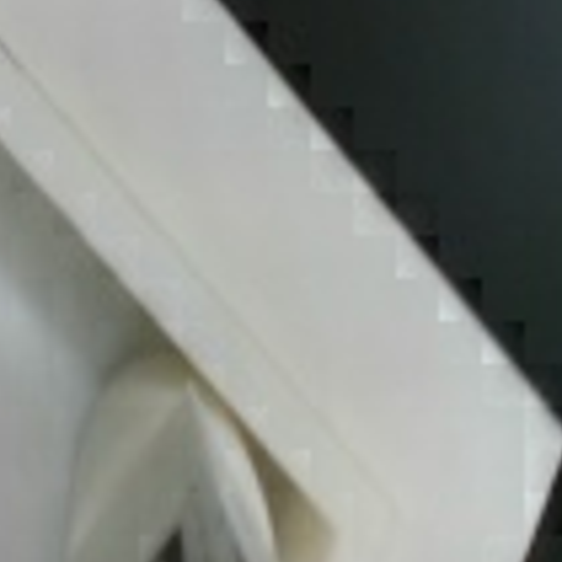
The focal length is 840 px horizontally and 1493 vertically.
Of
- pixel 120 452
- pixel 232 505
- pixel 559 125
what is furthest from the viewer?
pixel 559 125

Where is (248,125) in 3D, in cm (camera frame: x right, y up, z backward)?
(-0.5, 1.3, -12.2)

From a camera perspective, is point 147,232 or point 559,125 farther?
point 559,125

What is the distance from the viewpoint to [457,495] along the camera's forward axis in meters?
0.133

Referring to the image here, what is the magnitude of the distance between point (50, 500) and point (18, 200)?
3.0 centimetres

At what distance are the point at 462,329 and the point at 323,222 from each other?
24 mm

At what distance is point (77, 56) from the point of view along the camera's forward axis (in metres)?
0.116

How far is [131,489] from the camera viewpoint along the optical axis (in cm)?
11.0

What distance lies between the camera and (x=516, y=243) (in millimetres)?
163

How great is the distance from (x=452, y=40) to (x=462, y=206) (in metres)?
0.017

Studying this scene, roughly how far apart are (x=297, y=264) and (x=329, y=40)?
36mm

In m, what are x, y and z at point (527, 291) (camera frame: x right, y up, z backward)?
(0.046, -0.001, -0.164)

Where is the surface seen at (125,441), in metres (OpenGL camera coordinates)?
(-0.024, -0.014, -0.127)

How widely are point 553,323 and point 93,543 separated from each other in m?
0.098

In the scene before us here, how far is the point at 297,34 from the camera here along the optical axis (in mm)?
151

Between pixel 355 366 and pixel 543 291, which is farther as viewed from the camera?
pixel 543 291

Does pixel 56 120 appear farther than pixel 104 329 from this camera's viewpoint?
No

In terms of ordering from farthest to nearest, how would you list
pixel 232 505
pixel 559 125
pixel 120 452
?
pixel 559 125 > pixel 120 452 > pixel 232 505

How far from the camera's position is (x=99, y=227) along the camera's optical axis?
0.389 feet

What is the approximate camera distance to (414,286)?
0.129 meters

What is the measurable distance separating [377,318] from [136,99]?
0.132 ft

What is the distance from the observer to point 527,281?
16.4 centimetres

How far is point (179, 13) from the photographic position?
4.65 inches
